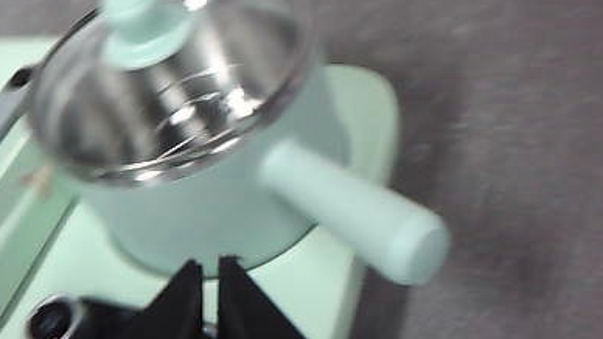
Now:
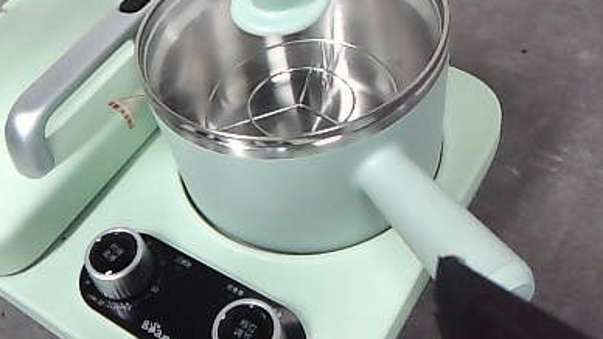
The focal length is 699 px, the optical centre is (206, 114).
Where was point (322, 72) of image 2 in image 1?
[219, 100]
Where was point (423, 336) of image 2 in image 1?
[378, 325]
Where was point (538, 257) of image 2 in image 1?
[467, 219]
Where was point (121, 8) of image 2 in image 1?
[10, 85]
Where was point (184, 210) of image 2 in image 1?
[117, 264]
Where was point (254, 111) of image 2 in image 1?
[162, 149]
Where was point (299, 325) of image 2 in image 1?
out of view
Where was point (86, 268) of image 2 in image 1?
out of view
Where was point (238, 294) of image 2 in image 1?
hidden
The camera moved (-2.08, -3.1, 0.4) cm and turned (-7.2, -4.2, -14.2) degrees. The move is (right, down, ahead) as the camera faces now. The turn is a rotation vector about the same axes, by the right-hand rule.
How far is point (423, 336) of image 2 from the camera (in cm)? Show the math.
Match in image 1: (378, 325)
Lens distortion: small
With the camera's turn undone = (378, 325) rotated by (7.2, 4.2, 14.2) degrees = (380, 277)
Disparity in y = 277 - 336 = -59 px
Pixels from centre = 277 - 114 = 163 px
Depth = (focal length * move down - pixels from centre * move ahead) / disparity = (699 * (-3.1) - 163 * 0.4) / (-59) = (-2166.9 - 65.2) / (-59) = -2232.1 / (-59) = 37.8 cm
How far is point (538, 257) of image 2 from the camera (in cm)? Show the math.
Match in image 1: (467, 219)
Lens distortion: small
With the camera's turn undone = (467, 219) rotated by (7.2, 4.2, 14.2) degrees = (498, 201)
Disparity in y = 201 - 257 = -56 px
Pixels from centre = 201 - 114 = 87 px
Depth = (focal length * move down - pixels from centre * move ahead) / disparity = (699 * (-3.1) - 87 * 0.4) / (-56) = (-2166.9 - 34.8) / (-56) = -2201.7 / (-56) = 39.3 cm
